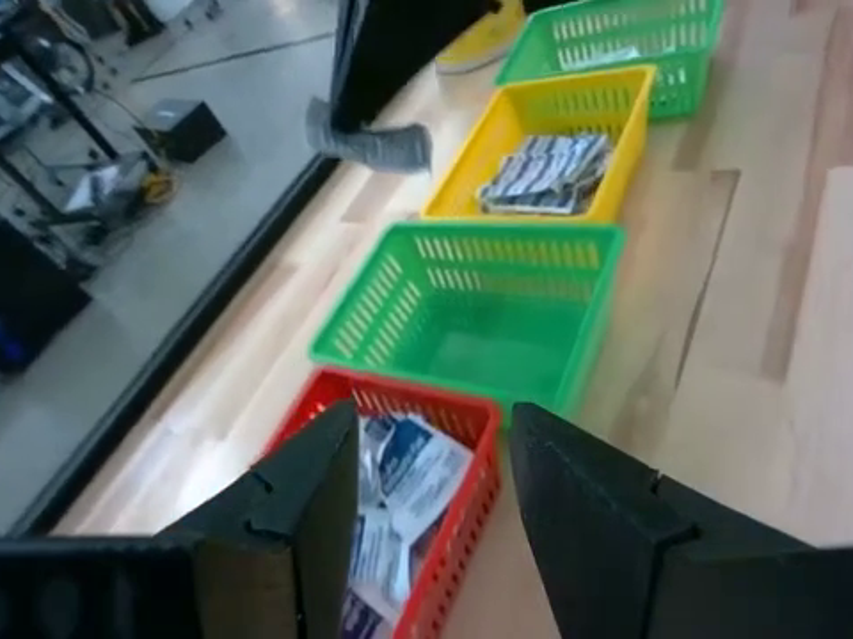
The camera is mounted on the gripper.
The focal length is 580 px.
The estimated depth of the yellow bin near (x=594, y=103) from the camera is 407 mm.
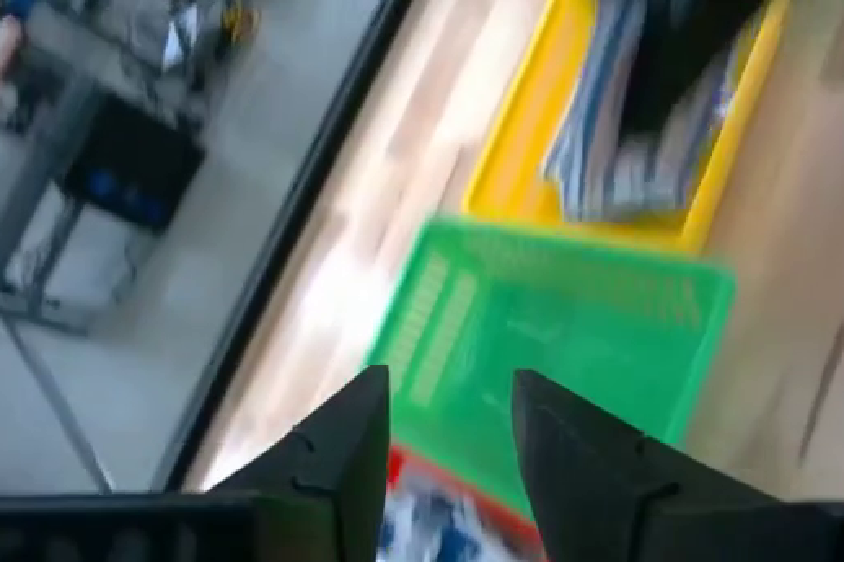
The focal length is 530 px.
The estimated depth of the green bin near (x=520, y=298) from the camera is 296 mm.
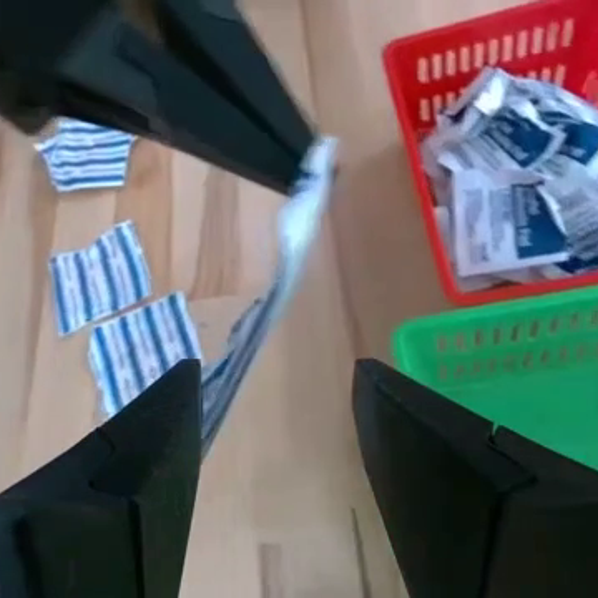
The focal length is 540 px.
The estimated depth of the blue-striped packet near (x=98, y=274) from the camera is 336 mm.
